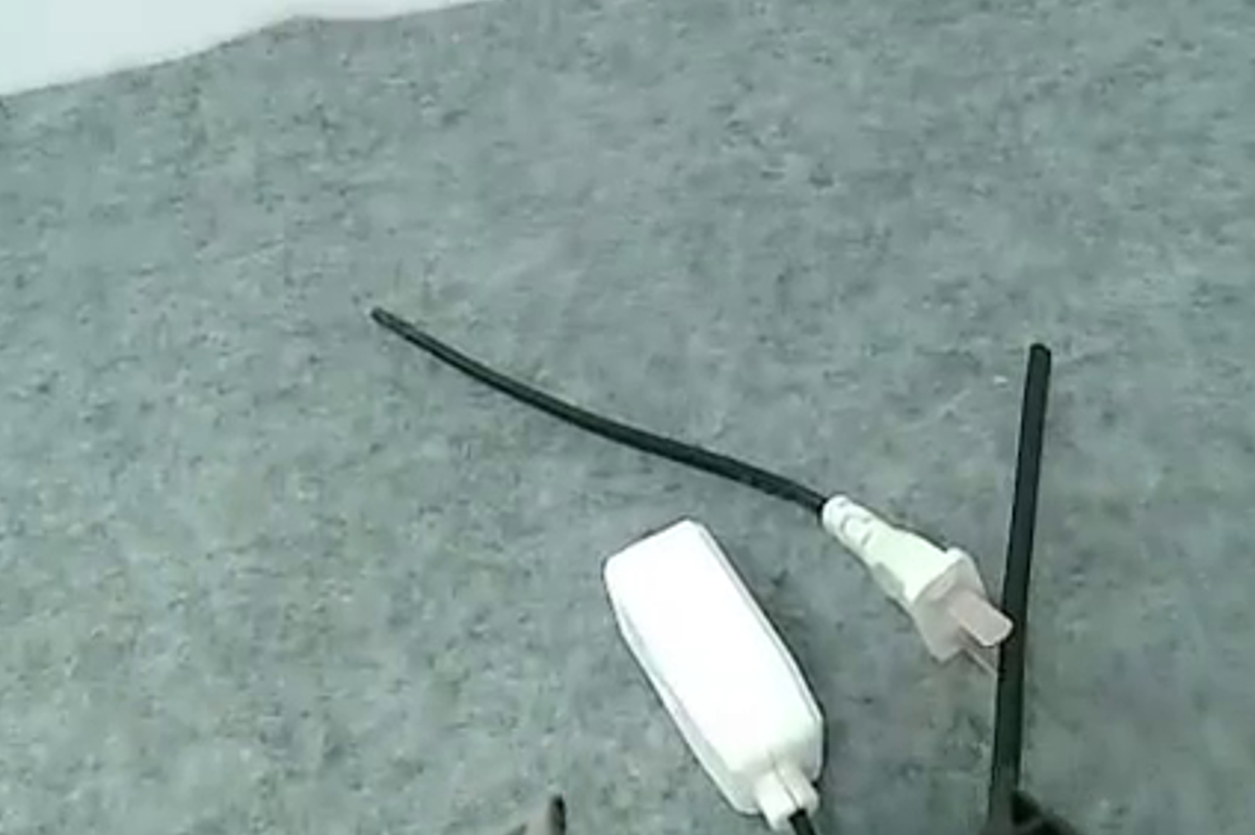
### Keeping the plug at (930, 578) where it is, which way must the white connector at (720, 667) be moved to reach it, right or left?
right

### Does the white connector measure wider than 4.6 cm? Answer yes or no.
no

